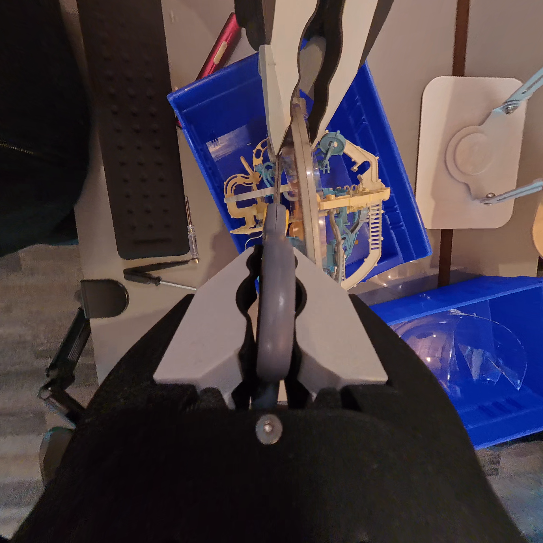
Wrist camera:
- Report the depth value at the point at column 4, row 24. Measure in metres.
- 0.196m
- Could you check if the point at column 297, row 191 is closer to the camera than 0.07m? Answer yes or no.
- no
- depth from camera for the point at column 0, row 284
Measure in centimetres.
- 127.4cm
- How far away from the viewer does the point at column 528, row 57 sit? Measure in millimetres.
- 350mm
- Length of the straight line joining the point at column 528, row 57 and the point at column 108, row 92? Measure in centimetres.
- 62.2cm
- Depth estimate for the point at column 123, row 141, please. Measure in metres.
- 0.313m
